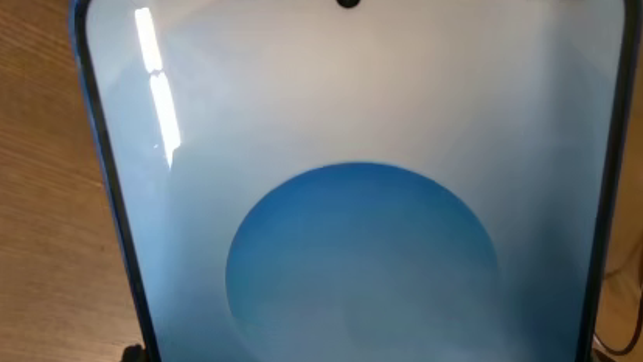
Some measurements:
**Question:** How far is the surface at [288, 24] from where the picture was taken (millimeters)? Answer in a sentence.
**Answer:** The z-distance from the camera to the surface at [288, 24] is 67 mm.

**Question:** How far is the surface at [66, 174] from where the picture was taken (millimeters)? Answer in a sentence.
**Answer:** The z-distance from the camera to the surface at [66, 174] is 243 mm.

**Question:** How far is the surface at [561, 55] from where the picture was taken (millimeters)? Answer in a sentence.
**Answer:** The z-distance from the camera to the surface at [561, 55] is 63 mm.

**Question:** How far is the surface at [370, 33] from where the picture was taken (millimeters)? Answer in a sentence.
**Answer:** The z-distance from the camera to the surface at [370, 33] is 66 mm.

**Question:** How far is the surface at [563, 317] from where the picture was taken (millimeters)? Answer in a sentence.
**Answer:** The z-distance from the camera to the surface at [563, 317] is 75 mm.

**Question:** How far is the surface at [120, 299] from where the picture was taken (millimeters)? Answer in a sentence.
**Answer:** The z-distance from the camera to the surface at [120, 299] is 276 mm.

